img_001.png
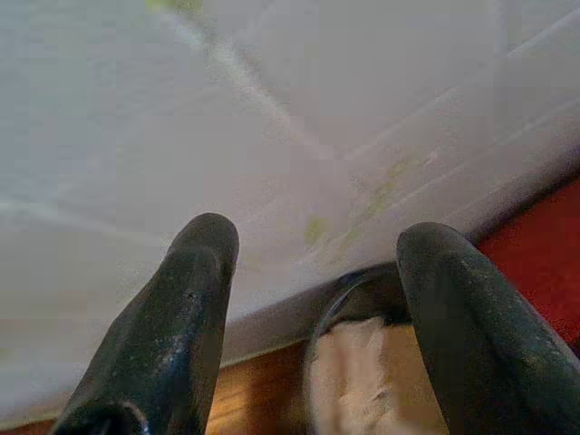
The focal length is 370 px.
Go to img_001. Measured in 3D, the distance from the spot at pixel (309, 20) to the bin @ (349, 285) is 32.8 centimeters.
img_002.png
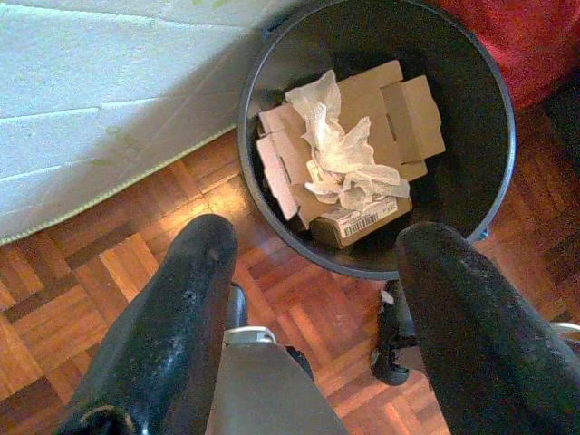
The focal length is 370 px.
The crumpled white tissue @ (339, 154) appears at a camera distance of 45.9 centimeters.
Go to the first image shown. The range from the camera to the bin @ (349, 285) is 42.1 centimeters.
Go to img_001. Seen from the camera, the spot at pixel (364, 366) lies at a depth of 47.0 centimeters.
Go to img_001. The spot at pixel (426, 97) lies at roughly 20.0 centimeters from the camera.
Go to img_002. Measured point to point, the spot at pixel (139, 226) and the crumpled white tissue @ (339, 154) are 36.0 centimeters apart.
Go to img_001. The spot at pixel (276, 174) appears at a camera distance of 21.0 centimeters.
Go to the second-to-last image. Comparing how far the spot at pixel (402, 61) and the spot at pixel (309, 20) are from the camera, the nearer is the spot at pixel (309, 20).
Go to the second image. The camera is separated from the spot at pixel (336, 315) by 64.7 centimeters.
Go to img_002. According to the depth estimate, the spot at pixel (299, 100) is 44.1 centimeters from the camera.
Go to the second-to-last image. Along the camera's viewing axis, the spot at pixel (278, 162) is 20.2 centimeters out.
